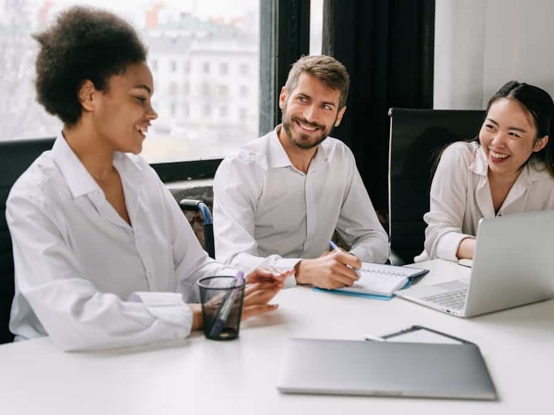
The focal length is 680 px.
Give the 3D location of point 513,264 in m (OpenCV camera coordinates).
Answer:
(0.50, 0.12, 1.44)

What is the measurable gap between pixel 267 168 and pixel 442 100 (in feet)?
4.43

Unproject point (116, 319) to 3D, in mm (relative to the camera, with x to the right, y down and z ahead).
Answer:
(-288, 202, 1214)

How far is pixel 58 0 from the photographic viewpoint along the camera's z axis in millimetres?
2272

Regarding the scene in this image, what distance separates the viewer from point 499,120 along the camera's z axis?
7.52ft

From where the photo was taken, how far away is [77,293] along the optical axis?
1.23m

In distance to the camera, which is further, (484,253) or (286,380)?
(484,253)

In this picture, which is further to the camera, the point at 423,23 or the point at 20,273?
the point at 423,23

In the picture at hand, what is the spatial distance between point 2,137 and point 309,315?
1333 mm

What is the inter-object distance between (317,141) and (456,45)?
4.23ft

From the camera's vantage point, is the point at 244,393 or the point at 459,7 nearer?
the point at 244,393

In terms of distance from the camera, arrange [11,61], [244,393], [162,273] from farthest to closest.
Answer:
1. [11,61]
2. [162,273]
3. [244,393]

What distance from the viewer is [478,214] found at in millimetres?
2355

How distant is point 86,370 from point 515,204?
168cm

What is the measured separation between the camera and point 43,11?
2235 mm

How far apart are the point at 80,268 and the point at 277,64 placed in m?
1.70

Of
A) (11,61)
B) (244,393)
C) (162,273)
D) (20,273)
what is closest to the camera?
(244,393)

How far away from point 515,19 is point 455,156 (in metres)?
1.19

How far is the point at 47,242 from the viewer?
127 cm

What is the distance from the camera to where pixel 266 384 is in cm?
108

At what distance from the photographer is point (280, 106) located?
2.60 m

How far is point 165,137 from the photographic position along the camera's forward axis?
8.58 feet

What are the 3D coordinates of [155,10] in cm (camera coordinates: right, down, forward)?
(-45, -73, 250)
